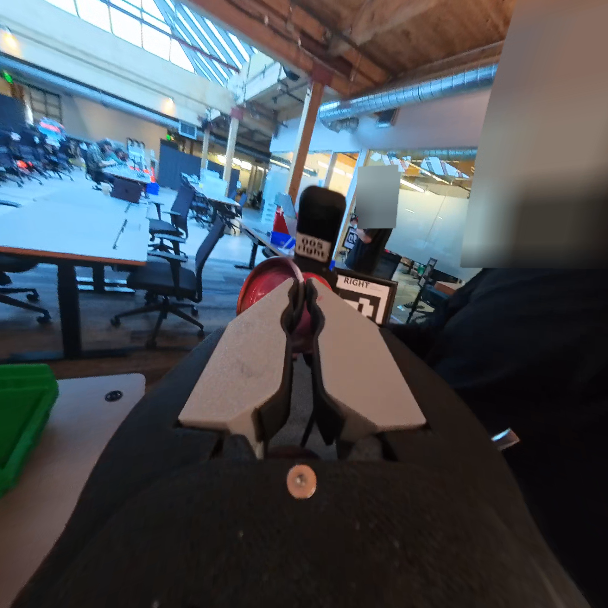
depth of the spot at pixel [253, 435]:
6.9 centimetres
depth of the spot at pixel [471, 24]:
273.6 centimetres
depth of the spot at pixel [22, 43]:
449.3 centimetres
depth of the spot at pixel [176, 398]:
7.0 centimetres
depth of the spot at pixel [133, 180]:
482.8 centimetres
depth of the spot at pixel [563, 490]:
18.6 centimetres
